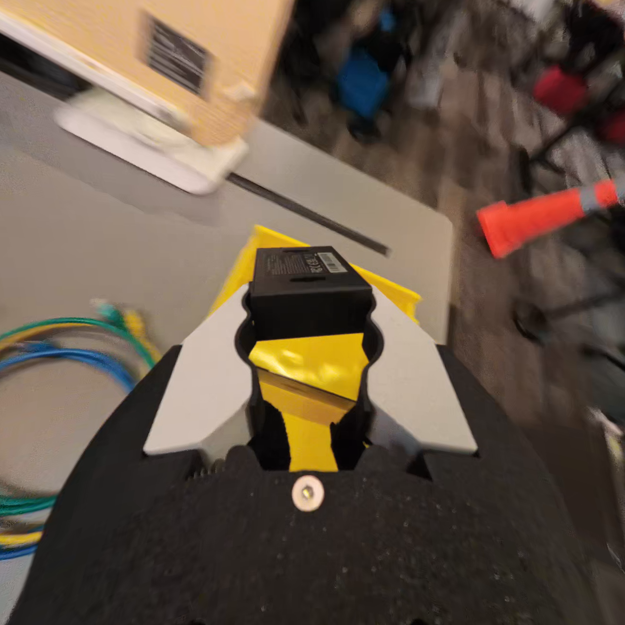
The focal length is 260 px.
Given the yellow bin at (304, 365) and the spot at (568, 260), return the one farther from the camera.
the spot at (568, 260)
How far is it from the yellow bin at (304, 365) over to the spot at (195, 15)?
0.4 m
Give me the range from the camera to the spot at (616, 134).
3.1 m
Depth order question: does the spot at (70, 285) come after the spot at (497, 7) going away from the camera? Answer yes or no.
no
